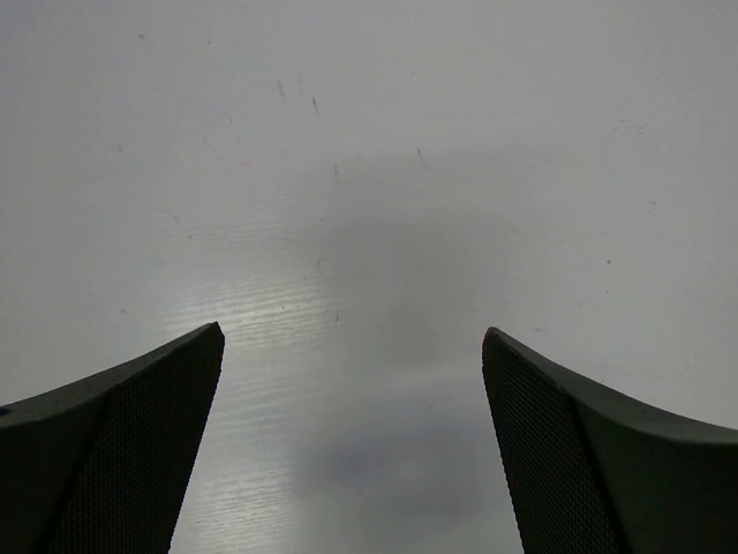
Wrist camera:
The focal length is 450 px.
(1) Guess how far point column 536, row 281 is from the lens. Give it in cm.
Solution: ~32.6 centimetres
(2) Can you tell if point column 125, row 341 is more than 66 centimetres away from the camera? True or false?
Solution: false
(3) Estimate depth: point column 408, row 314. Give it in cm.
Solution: ~31.3 centimetres
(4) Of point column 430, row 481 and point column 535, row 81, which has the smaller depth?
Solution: point column 430, row 481
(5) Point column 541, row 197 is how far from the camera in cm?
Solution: ~33.8 centimetres
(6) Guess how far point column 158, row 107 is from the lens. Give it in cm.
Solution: ~32.3 centimetres
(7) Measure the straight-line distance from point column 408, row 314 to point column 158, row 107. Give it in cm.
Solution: ~23.3 centimetres
